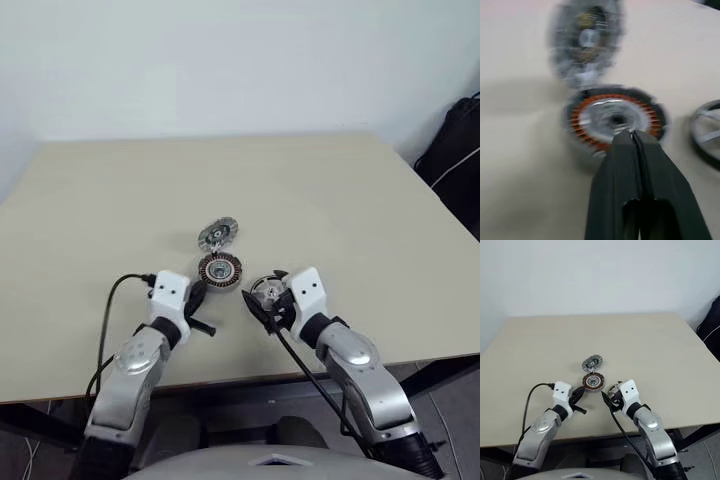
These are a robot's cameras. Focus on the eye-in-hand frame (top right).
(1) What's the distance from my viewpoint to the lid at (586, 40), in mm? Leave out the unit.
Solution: 180
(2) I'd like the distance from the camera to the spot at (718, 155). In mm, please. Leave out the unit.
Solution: 174
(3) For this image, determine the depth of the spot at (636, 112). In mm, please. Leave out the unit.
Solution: 184
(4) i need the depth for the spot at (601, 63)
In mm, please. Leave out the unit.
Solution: 203
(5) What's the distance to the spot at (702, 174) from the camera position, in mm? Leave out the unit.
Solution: 165
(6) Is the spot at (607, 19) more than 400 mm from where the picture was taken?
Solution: No
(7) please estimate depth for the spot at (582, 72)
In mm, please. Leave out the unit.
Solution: 188
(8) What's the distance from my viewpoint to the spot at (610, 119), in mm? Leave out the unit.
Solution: 177
